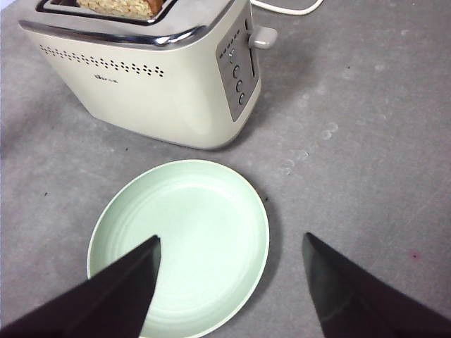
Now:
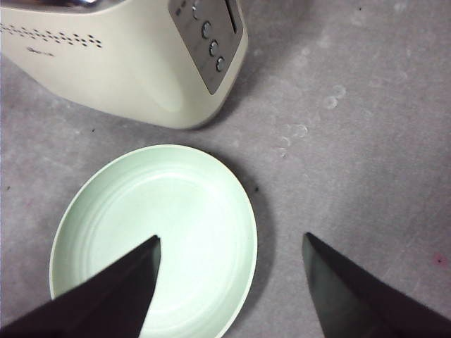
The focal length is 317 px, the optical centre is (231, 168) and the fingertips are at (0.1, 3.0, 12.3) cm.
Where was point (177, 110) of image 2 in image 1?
[204, 132]
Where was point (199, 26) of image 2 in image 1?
[232, 68]
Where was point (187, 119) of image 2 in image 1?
[211, 140]
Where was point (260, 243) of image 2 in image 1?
[270, 241]
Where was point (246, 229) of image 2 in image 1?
[259, 228]
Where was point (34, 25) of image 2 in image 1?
[113, 57]
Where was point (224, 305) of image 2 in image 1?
[237, 290]
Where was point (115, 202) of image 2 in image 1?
[146, 206]
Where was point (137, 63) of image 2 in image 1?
[186, 90]
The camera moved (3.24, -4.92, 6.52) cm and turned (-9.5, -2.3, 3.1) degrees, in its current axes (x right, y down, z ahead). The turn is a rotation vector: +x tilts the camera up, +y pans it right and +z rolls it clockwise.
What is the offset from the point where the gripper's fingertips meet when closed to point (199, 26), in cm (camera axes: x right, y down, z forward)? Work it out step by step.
Same point in image 1: (232, 68)
Lens distortion: small
Without the rotation = (232, 68) rotated by (9.5, 2.3, -3.1) degrees = (238, 6)
Shift in x = 238 − 199 = 39 px
Pixels from centre = 238 − 231 = 7 px
Depth = (focal length × move right − pixels from centre × move ahead) / shift = (317 × 3.24 − 7 × 6.52) / 39 = (1027.08 − 45.64) / 39 = 981.44 / 39 = 25.2 cm
Right of the camera = (x − centre x) × depth / focal length = (199 − 231) × 25.2 / 317 = -2.5 cm
Down from the camera = (y − centre y) × depth / focal length = (26 − 168) × 25.2 / 317 = -11.3 cm
From the fingertips = (right, down, depth) − fingertips = (-2.5, -11.3, 25.2) − (0.1, 3.0, 12.3) = (-2.6, -14.3, 12.9) cm
Would the fingertips close on that exact spot? no
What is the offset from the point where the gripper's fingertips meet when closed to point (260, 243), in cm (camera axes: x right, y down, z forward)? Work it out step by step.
Same point in image 1: (270, 241)
Lens distortion: small
Without the rotation = (270, 241) rotated by (9.5, 2.3, -3.1) degrees = (284, 185)
Shift in y = 185 − 243 = -58 px
Pixels from centre = 185 − 168 = 17 px
Depth = (focal length × move down − pixels from centre × move ahead) / shift = (317 × (-4.92) − 17 × 6.52) / (-58) = (-1559.64 − 110.84) / (-58) = -1670.48 / (-58) = 28.8 cm
Right of the camera = (x − centre x) × depth / focal length = (260 − 231) × 28.8 / 317 = 2.6 cm
Down from the camera = (y − centre y) × depth / focal length = (243 − 168) × 28.8 / 317 = 6.8 cm
From the fingertips = (right, down, depth) − fingertips = (2.6, 6.8, 28.8) − (0.1, 3.0, 12.3) = (2.5, 3.8, 16.5) cm
Would the fingertips close on that exact spot? no
